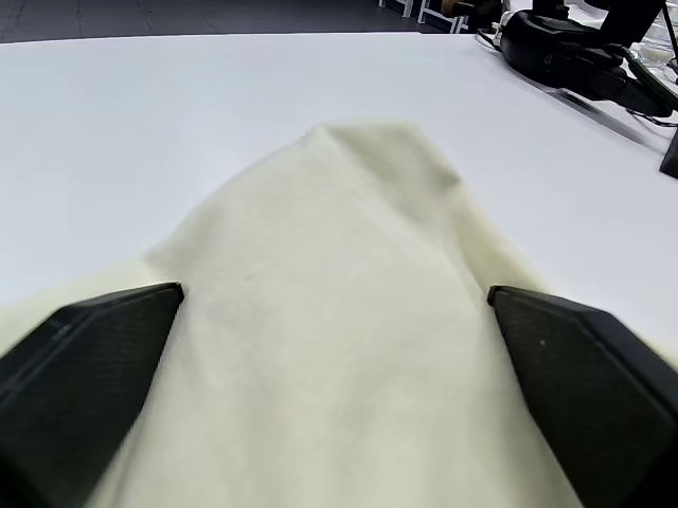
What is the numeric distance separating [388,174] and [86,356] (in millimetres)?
106

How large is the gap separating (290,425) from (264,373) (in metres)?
0.015

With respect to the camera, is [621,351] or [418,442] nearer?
[621,351]

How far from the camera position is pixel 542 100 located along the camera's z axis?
28.5 cm

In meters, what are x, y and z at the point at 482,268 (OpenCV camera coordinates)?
(0.048, -0.001, 0.106)

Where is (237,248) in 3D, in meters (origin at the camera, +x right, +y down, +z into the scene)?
(-0.033, -0.008, 0.105)

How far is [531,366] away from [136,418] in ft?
0.303

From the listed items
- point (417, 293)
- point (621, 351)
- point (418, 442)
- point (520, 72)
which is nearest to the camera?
point (621, 351)

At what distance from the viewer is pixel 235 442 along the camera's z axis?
0.243ft

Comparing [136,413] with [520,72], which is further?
[520,72]

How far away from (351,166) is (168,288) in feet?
0.271

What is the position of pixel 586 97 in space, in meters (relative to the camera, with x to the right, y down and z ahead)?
(0.227, -0.159, 0.292)

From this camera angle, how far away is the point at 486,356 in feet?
0.295

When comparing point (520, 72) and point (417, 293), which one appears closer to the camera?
point (417, 293)

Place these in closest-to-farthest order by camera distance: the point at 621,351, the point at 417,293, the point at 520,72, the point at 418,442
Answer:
the point at 621,351, the point at 418,442, the point at 417,293, the point at 520,72

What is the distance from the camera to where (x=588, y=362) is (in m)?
0.061

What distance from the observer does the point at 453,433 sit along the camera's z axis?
0.079 metres

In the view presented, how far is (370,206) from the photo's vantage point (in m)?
0.123

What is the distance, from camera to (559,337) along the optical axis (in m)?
0.069

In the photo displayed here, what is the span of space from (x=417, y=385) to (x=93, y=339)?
0.074 metres

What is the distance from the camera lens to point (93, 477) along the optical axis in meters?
0.062

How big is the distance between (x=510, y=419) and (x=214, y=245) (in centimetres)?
9.8

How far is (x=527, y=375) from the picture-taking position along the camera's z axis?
0.249 ft
